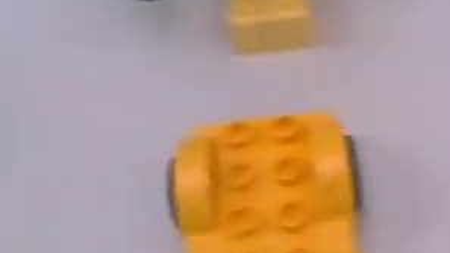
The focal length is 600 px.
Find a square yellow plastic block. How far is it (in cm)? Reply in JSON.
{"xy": [270, 15], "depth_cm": 23.5}
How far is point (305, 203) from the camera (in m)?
0.186
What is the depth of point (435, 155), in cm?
21.3
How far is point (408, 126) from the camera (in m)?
0.221
